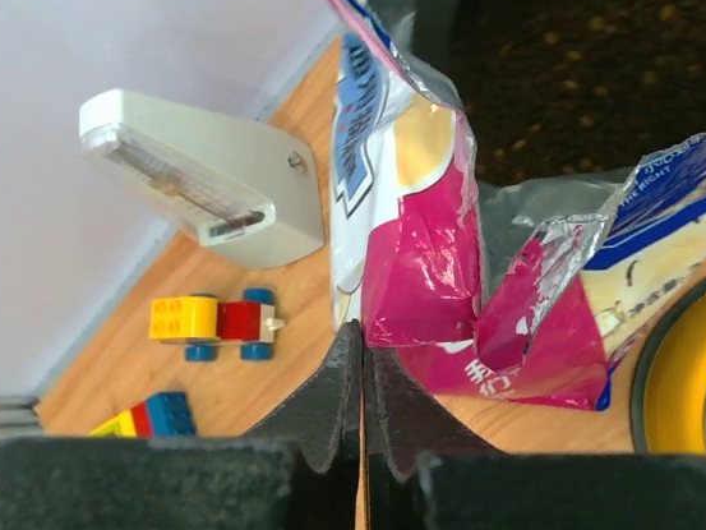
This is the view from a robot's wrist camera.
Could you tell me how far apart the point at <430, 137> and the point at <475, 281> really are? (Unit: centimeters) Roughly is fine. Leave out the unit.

3

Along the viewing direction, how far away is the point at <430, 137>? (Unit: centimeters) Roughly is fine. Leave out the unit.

13

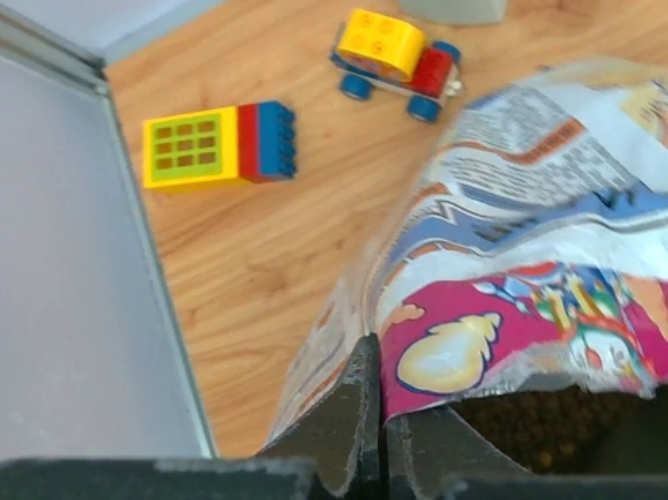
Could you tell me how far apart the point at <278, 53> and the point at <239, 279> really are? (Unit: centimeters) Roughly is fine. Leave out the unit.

21

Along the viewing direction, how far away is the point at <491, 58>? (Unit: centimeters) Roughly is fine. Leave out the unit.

48

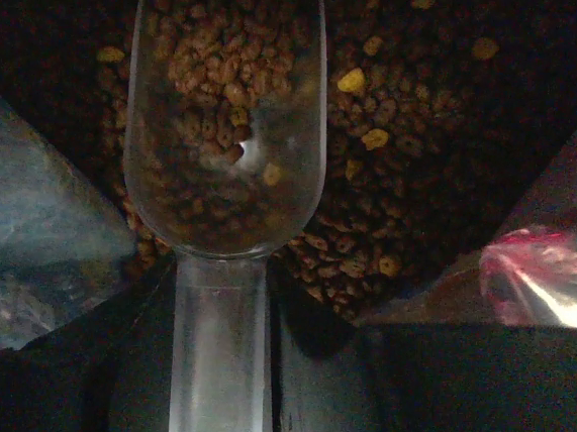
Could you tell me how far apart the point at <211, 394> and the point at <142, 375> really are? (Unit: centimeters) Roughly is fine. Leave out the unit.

4

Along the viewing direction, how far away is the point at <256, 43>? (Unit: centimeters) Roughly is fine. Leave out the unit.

15

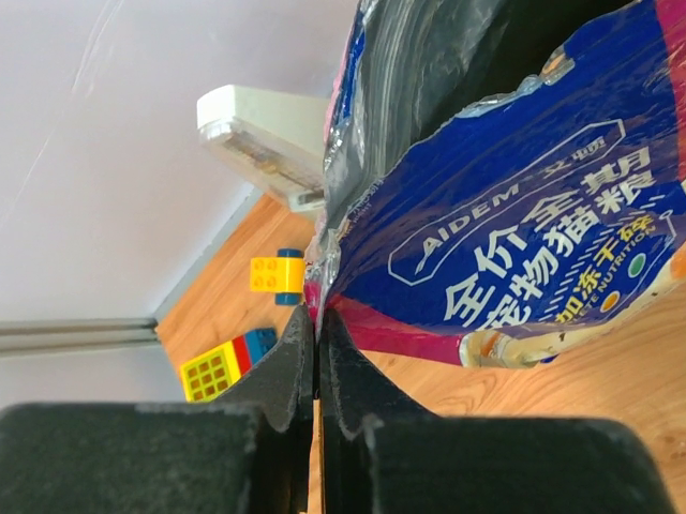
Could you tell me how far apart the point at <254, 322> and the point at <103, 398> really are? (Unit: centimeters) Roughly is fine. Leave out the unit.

22

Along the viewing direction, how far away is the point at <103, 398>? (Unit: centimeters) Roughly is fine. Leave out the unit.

57

